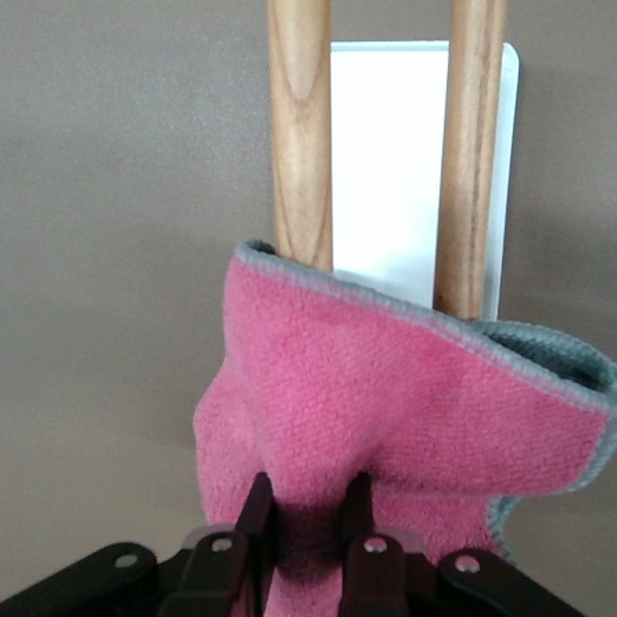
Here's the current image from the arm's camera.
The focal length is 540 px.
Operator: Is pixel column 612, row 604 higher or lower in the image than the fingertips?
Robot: lower
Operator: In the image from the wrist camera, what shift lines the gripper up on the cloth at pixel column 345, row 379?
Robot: right by 1.0 centimetres, then up by 4.9 centimetres
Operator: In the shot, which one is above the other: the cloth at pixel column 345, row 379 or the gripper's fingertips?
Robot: the cloth at pixel column 345, row 379
